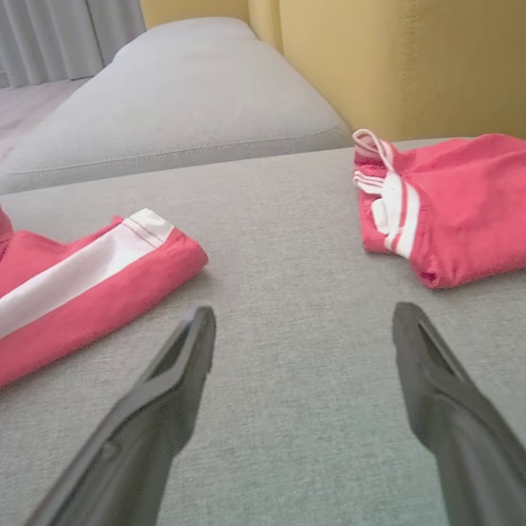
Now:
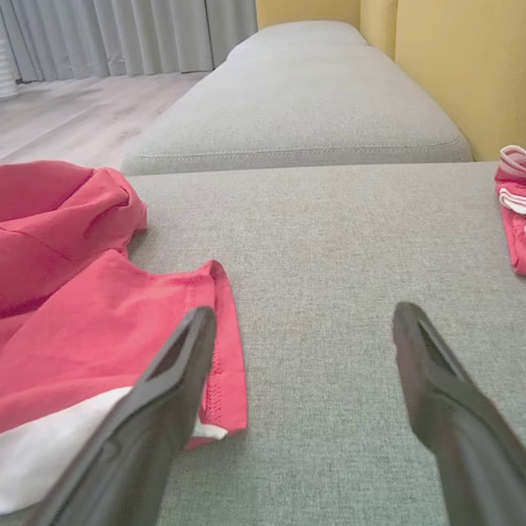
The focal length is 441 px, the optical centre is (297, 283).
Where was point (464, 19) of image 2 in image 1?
[333, 8]
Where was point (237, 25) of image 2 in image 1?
[125, 26]
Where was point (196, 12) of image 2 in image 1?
[79, 16]
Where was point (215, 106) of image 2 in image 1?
[91, 112]
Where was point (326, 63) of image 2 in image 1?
[210, 60]
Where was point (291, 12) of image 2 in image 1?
[178, 9]
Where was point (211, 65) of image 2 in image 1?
[99, 70]
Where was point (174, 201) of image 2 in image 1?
[31, 218]
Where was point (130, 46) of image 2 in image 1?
[9, 55]
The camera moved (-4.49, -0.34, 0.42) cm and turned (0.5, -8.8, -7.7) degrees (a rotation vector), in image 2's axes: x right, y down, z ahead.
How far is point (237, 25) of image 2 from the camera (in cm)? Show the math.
Match in image 1: (125, 26)
Lens distortion: small
Without the rotation = (125, 26) rotated by (-0.5, 8.8, 7.7) degrees = (233, 26)
Disparity in x = 233 − 237 = -4 px, too small to triangulate
Estimated depth ≈ 350.5 cm
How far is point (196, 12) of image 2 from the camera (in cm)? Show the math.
Match in image 1: (79, 16)
Lens distortion: too large to triangulate
Estimated depth ≈ 345.0 cm
